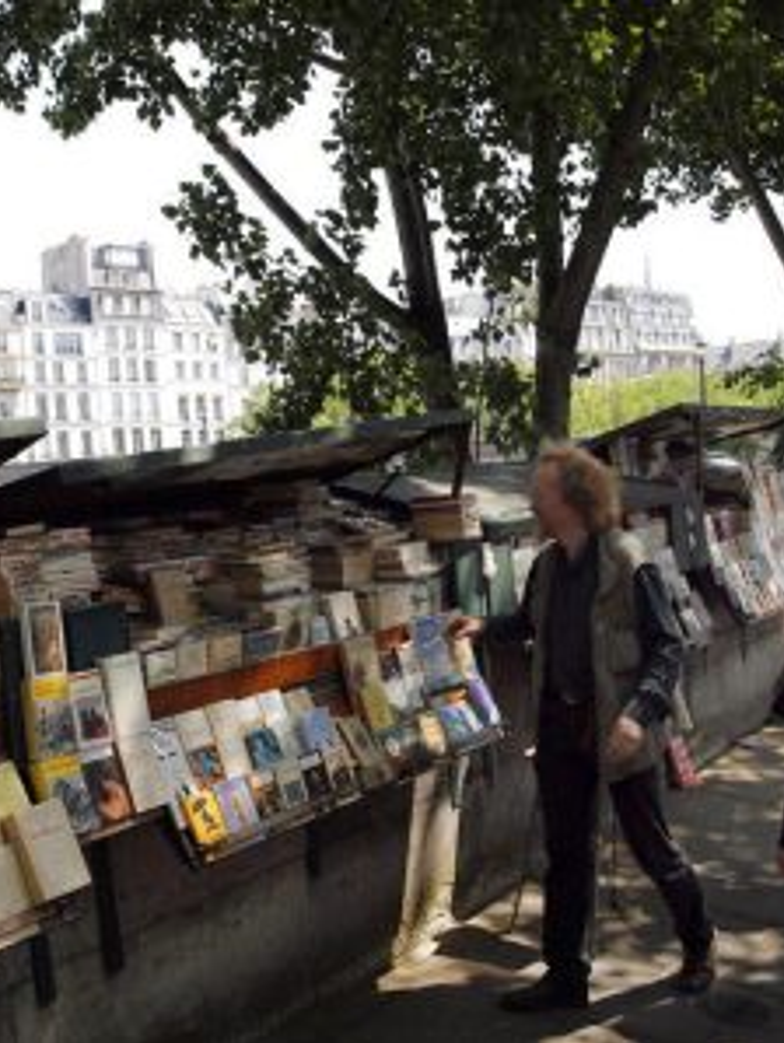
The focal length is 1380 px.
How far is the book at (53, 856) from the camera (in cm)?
379.7
